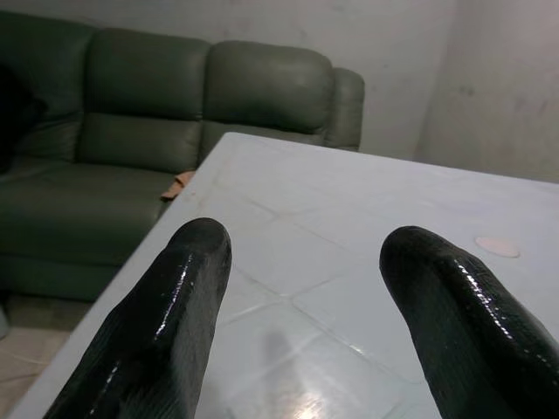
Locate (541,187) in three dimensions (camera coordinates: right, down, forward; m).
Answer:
(0.546, -0.041, 0.753)

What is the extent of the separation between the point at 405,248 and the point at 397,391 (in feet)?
0.528

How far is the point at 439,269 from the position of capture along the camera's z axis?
7.5cm

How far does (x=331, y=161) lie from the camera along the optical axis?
2.476 feet

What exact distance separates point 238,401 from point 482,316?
0.164m

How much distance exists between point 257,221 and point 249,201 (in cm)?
5.6

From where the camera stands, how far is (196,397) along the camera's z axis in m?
0.074

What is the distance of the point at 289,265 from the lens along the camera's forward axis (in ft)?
1.056

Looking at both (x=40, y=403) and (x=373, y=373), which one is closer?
(x=40, y=403)

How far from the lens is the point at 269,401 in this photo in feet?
0.634

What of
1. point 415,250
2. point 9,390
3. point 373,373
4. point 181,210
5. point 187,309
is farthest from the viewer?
point 9,390

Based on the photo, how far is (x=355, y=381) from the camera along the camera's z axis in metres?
0.213

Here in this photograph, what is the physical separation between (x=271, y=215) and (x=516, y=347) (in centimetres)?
36.1

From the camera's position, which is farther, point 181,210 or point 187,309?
point 181,210

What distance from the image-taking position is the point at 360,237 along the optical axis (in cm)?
39.5

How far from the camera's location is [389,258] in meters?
0.098

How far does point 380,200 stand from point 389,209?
0.123 ft

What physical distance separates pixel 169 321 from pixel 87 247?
108.3 centimetres

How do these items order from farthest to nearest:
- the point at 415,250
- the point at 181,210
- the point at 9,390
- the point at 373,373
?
the point at 9,390, the point at 181,210, the point at 373,373, the point at 415,250

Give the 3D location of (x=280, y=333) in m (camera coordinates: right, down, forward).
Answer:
(-0.002, 0.086, 0.242)

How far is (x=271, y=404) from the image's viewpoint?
191mm

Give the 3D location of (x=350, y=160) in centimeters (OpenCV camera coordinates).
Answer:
(14.6, -10.2, 78.4)

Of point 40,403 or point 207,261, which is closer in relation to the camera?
point 207,261
